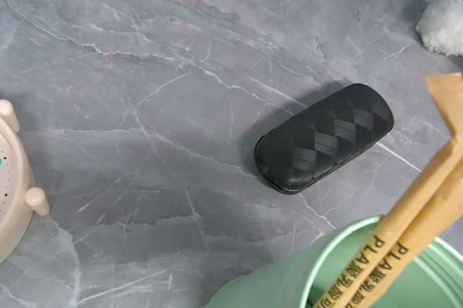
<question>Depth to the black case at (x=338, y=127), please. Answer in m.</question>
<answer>0.31 m</answer>
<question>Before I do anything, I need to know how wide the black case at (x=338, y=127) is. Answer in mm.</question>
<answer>58 mm</answer>
